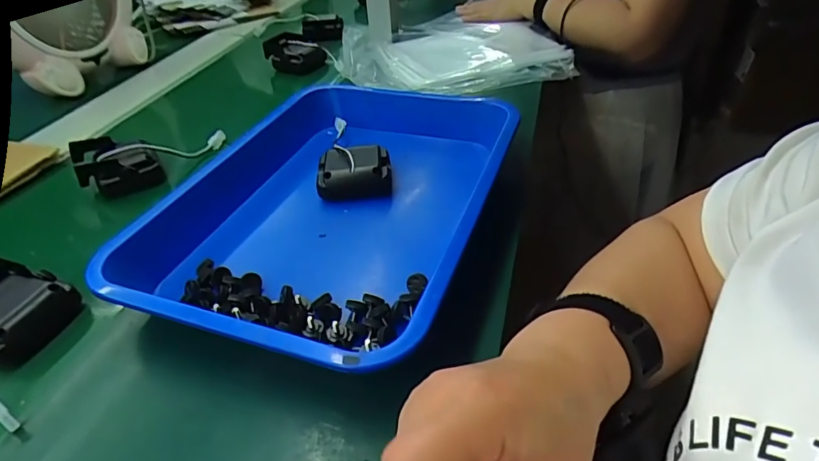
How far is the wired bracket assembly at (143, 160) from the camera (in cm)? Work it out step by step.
Edges: (69, 153), (224, 143)
Physical size ≈ 17.2 cm
Size in the image = sqrt((224 - 69)^2 + (153 - 143)^2) = 155 px
Focal length ≈ 490 px
Depth = focal length * physical size / size in the image = 490 * 17.2 / 155 = 54.4 cm
